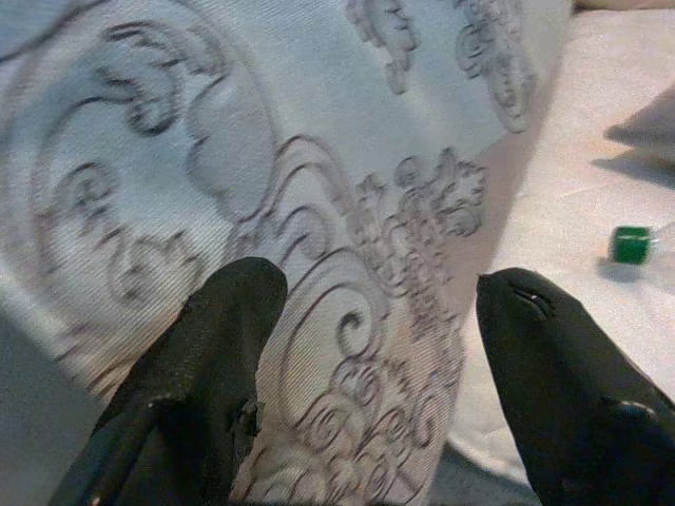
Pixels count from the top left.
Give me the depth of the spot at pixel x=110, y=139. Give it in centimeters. The z-distance from the camera to the spot at pixel x=110, y=139 is 10.1 cm.
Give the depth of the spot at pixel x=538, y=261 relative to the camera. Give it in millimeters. Looking through the camera, the spot at pixel x=538, y=261 is about 360 mm away.
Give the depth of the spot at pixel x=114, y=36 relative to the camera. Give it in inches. The distance from the camera to the spot at pixel x=114, y=36 is 4.0 in.
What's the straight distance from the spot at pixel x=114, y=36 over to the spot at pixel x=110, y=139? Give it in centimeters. The segment joining the spot at pixel x=114, y=36 and the spot at pixel x=110, y=139 has a length of 2.5 cm.
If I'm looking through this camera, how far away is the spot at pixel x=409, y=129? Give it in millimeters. From the lens, the spot at pixel x=409, y=129 is about 226 mm away.
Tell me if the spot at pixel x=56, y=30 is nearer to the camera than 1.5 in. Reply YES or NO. NO
